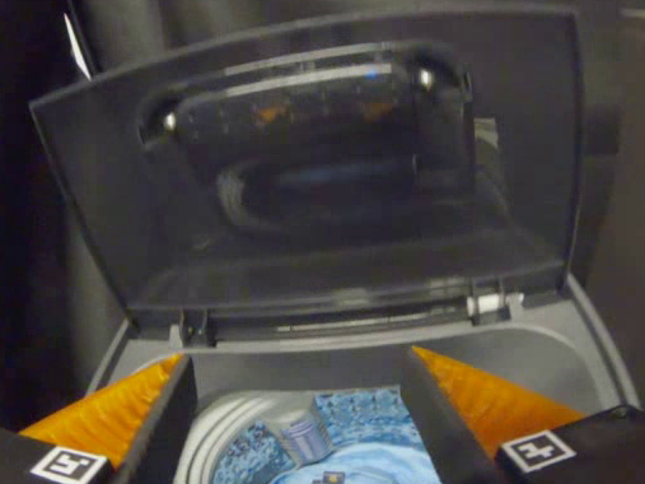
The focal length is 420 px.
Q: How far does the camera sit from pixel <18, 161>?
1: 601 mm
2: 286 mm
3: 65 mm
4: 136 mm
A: 2
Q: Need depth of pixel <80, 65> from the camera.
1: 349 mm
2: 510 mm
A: 1
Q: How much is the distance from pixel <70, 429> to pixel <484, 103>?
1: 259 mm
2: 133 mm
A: 1
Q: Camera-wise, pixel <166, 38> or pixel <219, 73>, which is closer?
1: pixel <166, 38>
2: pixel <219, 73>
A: 2
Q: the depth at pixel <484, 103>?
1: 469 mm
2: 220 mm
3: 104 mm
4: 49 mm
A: 2
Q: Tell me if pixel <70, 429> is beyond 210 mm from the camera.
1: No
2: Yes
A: 1
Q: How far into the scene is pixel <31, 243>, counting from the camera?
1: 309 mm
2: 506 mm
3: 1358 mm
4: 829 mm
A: 1
